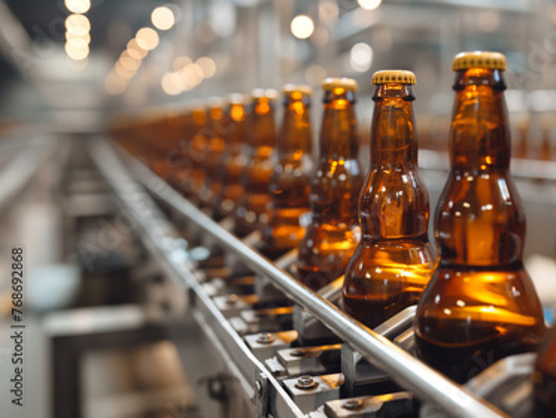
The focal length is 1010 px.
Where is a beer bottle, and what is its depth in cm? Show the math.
Position in the image: (477, 238)
Edges: (474, 375), (483, 52)
Size in pixels = sqrt((483 - 474)^2 + (375 - 52)^2) = 323 px
Actual size: about 18.0 cm
Depth = focal length * actual size / size in pixels = 1010 * 18.0 / 323 = 56.3 cm
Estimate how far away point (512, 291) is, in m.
0.565
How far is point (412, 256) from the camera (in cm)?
66.9
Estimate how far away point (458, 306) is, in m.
0.562
